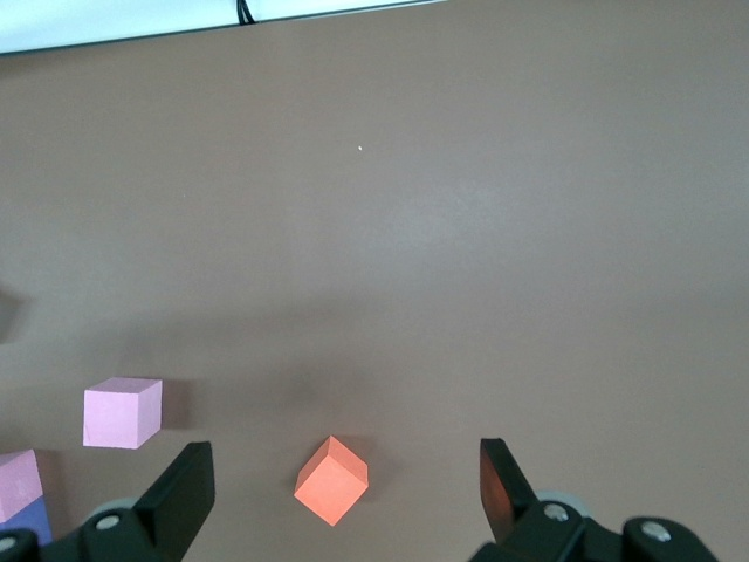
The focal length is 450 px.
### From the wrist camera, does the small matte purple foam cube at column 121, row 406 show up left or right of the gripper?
Left.

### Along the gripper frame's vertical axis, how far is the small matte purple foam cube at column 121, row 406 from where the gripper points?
Down by 11.6 cm.

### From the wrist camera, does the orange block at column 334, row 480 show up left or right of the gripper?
Left.

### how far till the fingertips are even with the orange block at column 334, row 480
32.0 cm.

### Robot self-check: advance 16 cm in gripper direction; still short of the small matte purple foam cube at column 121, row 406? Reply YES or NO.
YES.

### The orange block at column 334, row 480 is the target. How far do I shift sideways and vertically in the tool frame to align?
Left by 3.4 cm, down by 19.9 cm.

